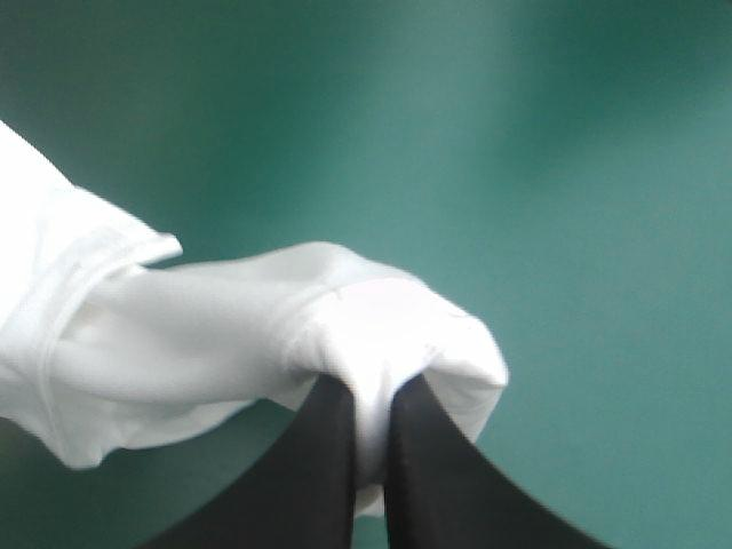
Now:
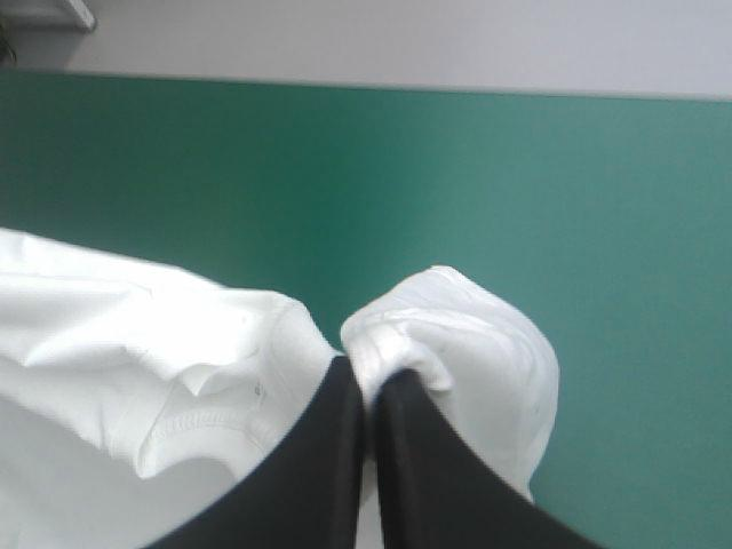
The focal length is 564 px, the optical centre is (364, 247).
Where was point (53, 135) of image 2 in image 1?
out of view
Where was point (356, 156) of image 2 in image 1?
out of view
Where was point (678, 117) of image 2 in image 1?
out of view
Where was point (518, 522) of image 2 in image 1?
on the gripper
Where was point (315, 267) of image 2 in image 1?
[334, 32]
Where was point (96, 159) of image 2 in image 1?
out of view
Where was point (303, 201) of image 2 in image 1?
out of view
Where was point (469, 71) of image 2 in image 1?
out of view
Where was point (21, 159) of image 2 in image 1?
out of view
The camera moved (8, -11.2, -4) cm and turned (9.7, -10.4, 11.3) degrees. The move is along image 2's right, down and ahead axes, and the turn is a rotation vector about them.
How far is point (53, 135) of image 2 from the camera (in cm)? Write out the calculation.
Match in image 1: out of view, so can't triangulate
Estimated depth ≈ 62.1 cm
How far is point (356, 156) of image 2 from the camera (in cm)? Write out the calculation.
Match in image 1: out of view, so can't triangulate
Estimated depth ≈ 55.6 cm
